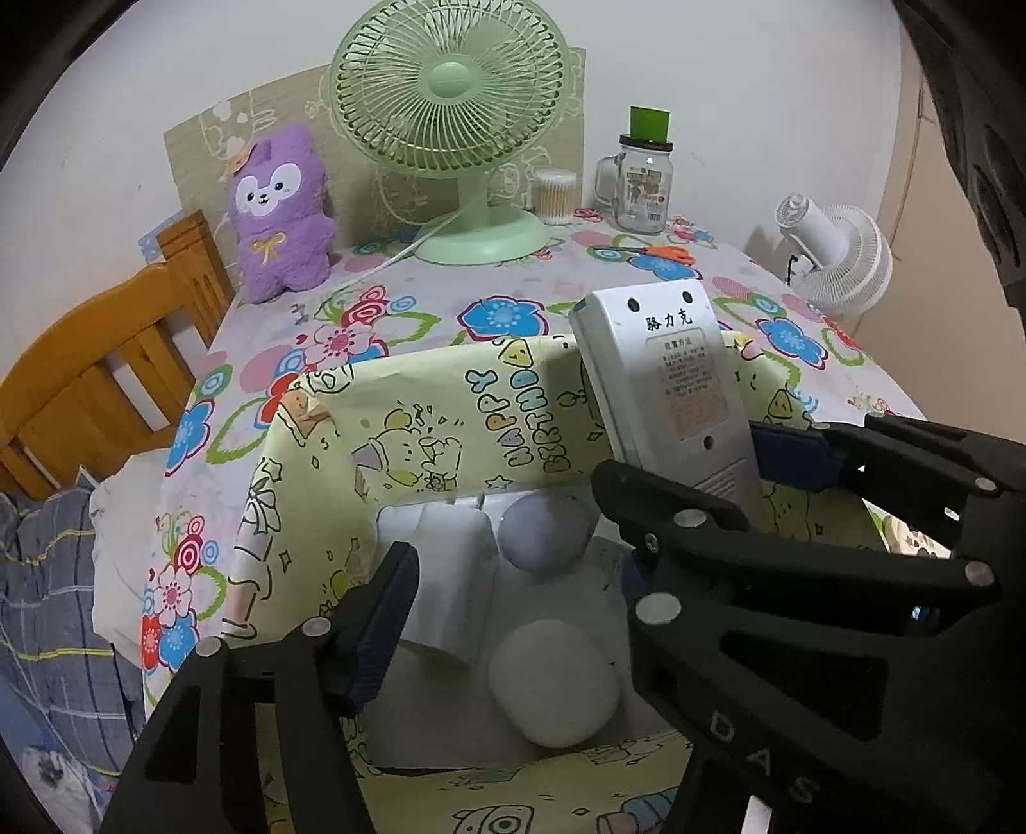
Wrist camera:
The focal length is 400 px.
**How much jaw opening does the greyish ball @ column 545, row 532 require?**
4.3 centimeters

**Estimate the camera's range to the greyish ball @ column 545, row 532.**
17.3 centimeters

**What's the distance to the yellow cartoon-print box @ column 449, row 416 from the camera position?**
15.5 centimeters

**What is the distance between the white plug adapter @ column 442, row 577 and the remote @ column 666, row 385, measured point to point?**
9.8 centimeters

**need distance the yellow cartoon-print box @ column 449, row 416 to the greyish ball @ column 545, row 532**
6.6 centimeters

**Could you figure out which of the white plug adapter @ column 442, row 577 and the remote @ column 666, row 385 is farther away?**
The white plug adapter

